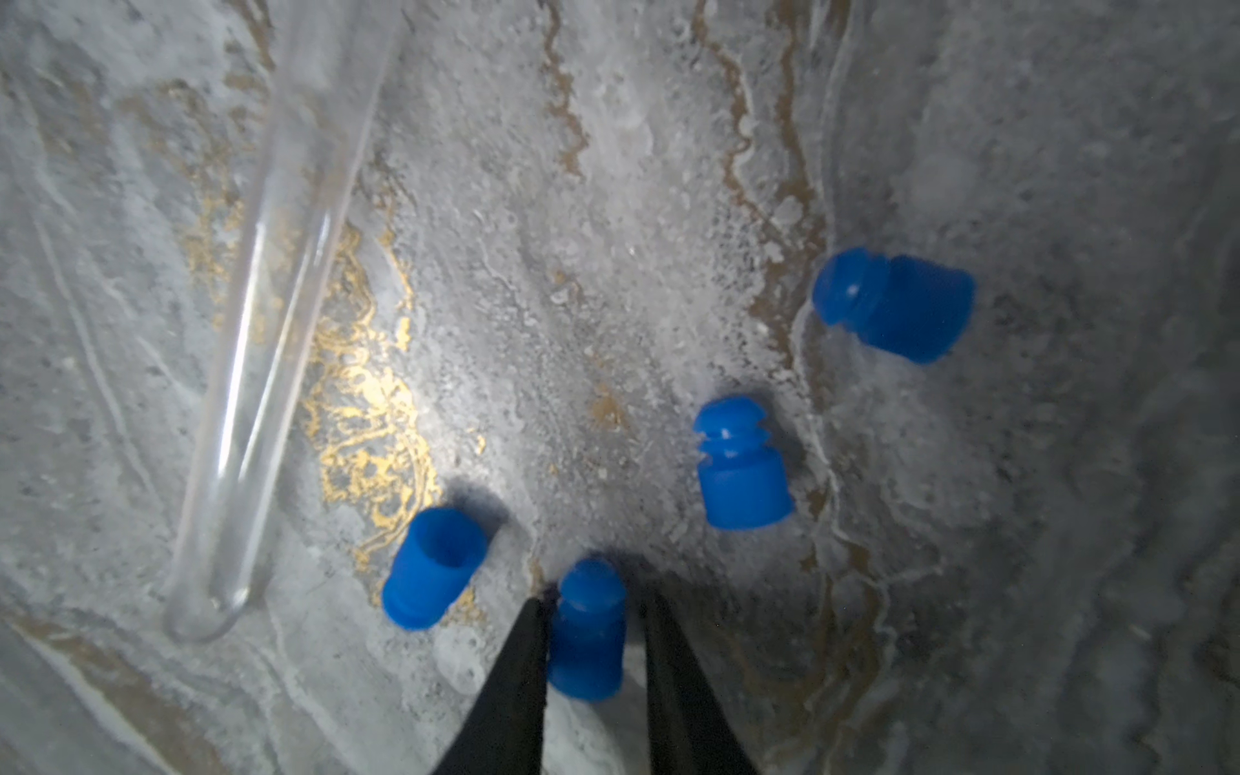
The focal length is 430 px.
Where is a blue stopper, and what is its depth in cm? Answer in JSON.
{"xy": [586, 630], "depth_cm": 8.4}
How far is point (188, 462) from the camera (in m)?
0.095
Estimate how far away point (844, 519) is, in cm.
9.0
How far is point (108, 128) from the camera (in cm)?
8.5
